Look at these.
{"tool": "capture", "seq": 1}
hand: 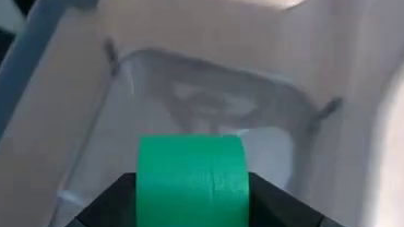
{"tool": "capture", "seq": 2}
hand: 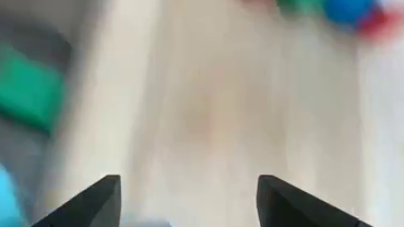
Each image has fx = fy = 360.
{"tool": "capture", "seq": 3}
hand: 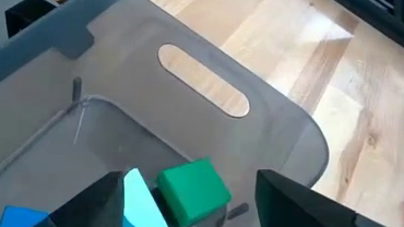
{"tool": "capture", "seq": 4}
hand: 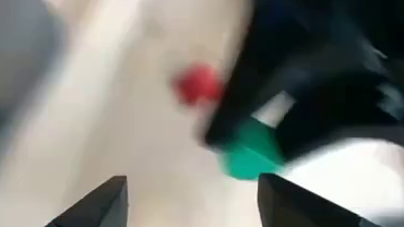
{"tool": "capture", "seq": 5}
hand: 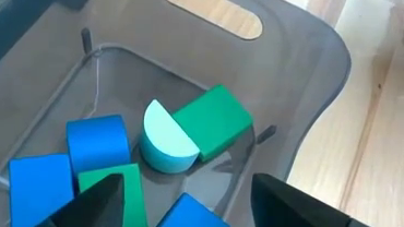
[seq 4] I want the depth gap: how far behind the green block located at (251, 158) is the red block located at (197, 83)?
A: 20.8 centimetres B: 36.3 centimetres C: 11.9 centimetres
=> C
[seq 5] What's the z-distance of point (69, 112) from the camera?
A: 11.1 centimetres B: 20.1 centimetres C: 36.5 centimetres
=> B
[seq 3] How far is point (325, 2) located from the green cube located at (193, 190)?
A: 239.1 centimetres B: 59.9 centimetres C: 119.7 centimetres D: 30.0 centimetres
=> D
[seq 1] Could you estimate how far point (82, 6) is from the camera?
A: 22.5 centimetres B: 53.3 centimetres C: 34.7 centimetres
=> A
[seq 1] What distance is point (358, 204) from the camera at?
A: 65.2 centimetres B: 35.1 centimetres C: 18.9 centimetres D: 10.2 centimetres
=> C
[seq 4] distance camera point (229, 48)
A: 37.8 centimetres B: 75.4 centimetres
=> A
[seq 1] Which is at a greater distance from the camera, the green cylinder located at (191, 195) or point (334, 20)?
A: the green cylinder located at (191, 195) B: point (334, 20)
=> B
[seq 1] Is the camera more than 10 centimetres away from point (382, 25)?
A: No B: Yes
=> B
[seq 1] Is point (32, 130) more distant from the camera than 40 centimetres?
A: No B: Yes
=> A
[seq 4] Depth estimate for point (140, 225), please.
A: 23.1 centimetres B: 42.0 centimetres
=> A
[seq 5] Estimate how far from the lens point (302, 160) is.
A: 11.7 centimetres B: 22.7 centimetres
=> B
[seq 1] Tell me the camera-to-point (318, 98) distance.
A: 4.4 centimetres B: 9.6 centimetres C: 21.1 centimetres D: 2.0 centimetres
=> C
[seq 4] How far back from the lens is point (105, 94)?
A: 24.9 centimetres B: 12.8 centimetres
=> A
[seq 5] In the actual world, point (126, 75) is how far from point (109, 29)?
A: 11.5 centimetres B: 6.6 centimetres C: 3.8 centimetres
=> C
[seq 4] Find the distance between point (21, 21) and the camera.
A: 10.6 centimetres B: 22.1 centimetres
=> B
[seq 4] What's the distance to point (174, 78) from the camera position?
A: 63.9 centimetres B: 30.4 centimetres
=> B
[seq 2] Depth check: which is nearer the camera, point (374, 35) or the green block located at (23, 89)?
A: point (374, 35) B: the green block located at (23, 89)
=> B
